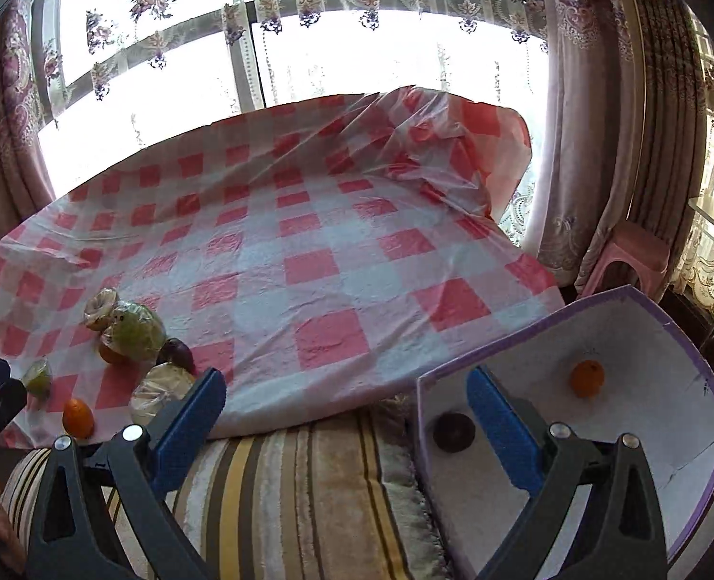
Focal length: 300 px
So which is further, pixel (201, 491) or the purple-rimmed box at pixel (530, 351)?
The purple-rimmed box at pixel (530, 351)
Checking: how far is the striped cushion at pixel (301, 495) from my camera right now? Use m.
0.141 m
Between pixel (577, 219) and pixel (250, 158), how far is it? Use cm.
107.8 cm
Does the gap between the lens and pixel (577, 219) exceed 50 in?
No
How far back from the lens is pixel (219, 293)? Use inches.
12.1 in
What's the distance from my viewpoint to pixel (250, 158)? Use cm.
57.3 cm
